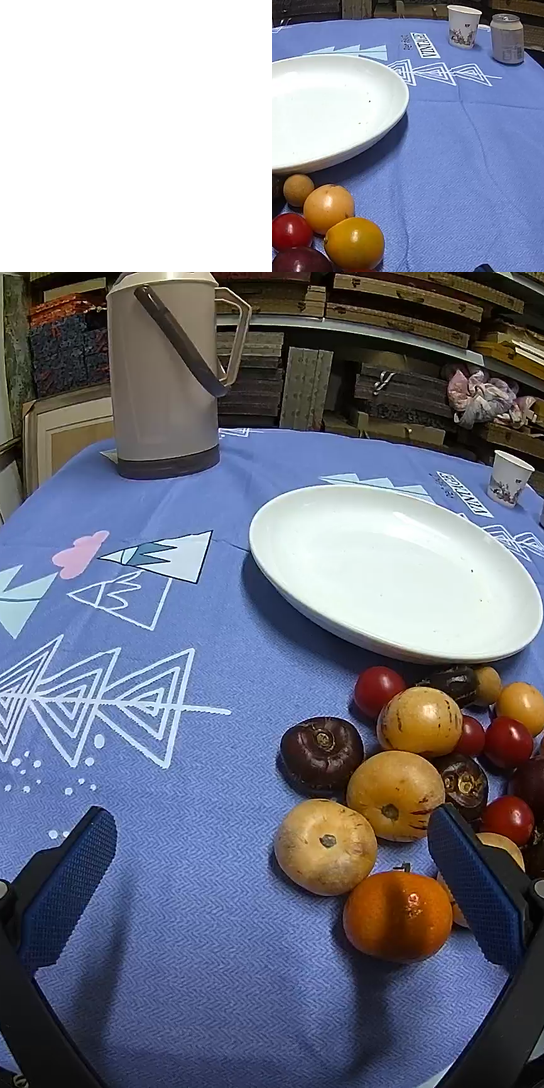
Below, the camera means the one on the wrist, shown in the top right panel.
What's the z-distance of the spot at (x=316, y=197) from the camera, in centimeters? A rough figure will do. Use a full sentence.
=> The spot at (x=316, y=197) appears at a camera distance of 19 cm.
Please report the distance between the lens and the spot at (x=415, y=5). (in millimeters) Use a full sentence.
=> Measured from the camera, the spot at (x=415, y=5) is 1381 mm away.
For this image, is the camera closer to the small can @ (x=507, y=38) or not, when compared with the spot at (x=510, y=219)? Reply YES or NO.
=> NO
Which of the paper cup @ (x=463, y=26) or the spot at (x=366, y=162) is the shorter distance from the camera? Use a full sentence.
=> Of the paper cup @ (x=463, y=26) and the spot at (x=366, y=162), the lower depth value goes to the spot at (x=366, y=162).
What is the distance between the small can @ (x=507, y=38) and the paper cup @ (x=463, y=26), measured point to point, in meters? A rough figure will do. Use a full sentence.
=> The vector from the small can @ (x=507, y=38) to the paper cup @ (x=463, y=26) has a length of 0.10 m.
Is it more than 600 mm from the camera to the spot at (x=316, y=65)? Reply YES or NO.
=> NO
